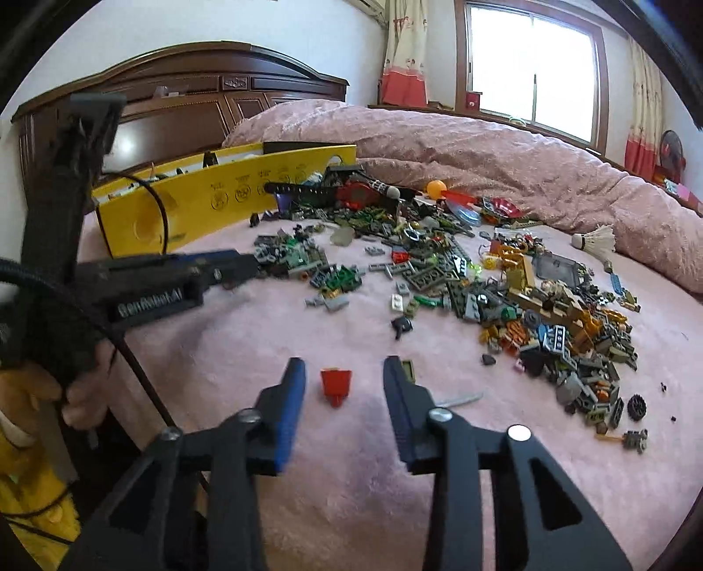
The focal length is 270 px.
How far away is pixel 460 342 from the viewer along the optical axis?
167 millimetres

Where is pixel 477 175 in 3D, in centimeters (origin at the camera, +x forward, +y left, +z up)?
(47.8, -28.1, 24.9)

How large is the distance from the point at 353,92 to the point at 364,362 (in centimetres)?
244.4

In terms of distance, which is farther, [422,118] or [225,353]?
[422,118]

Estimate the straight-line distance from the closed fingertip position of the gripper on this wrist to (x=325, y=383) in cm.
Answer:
1.4

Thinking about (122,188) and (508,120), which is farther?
(508,120)

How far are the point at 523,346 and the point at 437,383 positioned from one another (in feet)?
0.232

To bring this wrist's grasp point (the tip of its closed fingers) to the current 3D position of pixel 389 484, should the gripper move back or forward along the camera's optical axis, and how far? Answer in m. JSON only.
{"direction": "back", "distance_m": 0.033}

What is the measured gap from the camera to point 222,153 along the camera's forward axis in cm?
57.9

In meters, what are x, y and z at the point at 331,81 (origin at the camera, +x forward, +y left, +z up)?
(1.502, 0.086, 1.540)

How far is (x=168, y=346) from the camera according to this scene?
0.159m

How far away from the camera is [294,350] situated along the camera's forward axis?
0.162 meters

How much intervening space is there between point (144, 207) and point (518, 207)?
59.8cm

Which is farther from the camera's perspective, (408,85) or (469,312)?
(408,85)

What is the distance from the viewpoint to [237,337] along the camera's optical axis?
16.9 cm

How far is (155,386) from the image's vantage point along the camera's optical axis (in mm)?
132

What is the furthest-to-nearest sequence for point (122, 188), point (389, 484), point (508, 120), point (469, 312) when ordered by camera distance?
1. point (508, 120)
2. point (122, 188)
3. point (469, 312)
4. point (389, 484)

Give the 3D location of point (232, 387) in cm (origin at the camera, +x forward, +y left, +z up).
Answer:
(13.7, 6.3, -5.3)

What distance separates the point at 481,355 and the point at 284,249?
0.202m

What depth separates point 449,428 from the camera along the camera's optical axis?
0.222ft

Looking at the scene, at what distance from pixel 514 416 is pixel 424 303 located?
10.6 centimetres

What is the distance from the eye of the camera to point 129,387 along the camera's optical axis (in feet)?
0.422

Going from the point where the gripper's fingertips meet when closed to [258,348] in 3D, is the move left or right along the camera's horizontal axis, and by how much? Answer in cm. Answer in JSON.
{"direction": "left", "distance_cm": 5.5}

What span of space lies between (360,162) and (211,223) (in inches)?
15.85

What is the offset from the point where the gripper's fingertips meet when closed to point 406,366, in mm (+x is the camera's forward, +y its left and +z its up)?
(21, -35, -5)

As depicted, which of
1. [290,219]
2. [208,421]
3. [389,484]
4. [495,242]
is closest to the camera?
[389,484]

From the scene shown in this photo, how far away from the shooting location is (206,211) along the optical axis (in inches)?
12.28
